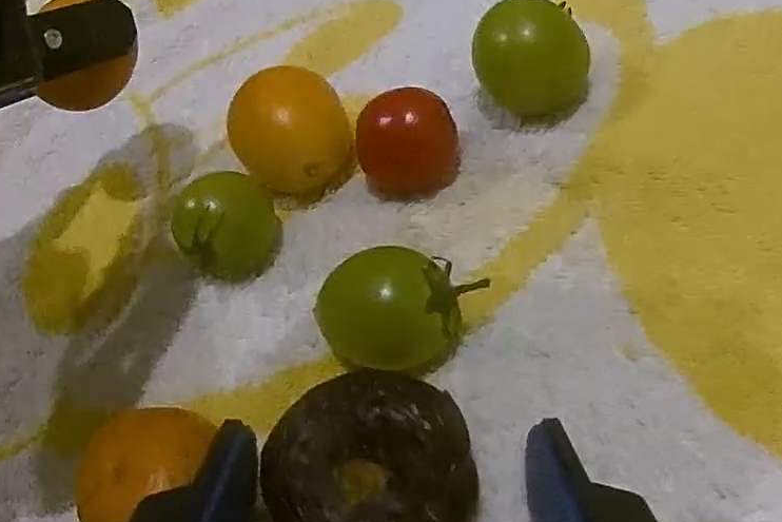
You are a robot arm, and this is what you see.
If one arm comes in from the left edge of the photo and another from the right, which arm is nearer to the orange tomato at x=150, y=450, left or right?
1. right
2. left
2
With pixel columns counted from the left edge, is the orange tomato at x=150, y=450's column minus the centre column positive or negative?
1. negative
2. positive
1
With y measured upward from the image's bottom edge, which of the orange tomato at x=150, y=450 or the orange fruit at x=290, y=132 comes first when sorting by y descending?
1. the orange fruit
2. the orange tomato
1
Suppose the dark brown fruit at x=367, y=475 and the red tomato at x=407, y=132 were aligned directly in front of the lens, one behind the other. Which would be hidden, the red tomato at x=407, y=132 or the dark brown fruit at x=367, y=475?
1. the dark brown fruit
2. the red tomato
2
